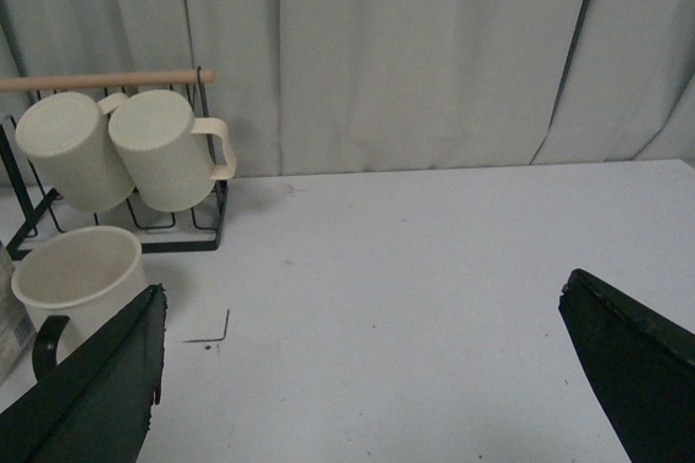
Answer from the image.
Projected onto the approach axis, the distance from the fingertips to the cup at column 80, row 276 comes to 24.5cm.
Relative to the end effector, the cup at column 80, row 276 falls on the left.
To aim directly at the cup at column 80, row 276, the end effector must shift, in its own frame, down.
